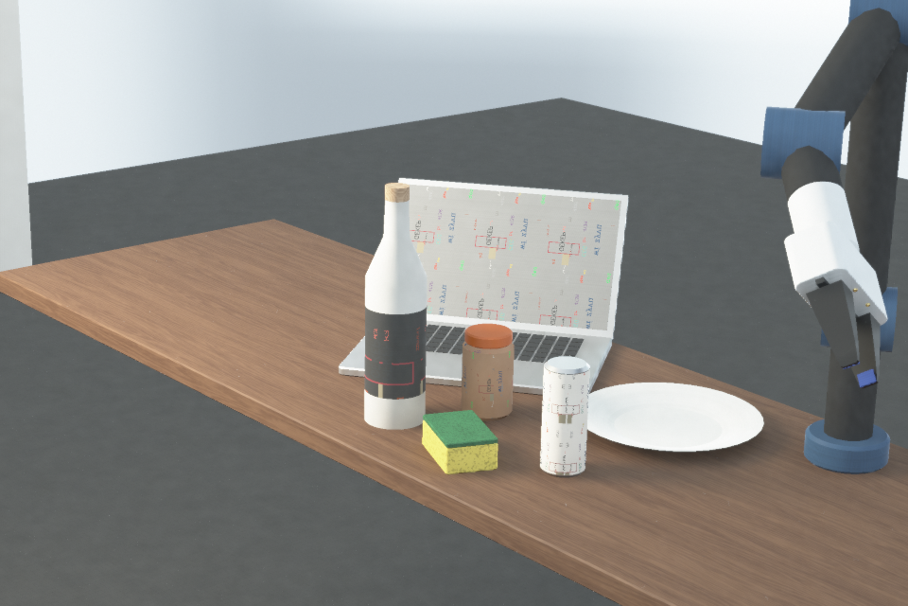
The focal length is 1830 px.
- Depth reading at the plate seen at 672,417 in m?
- 2.31 m.
- What distance separates the plate seen at 672,417 from the bottle seen at 395,323 in m?
- 0.38 m.
- Tell me which of the spot at 585,211 and the can seen at 565,417 is more distant from the lens.
- The spot at 585,211.
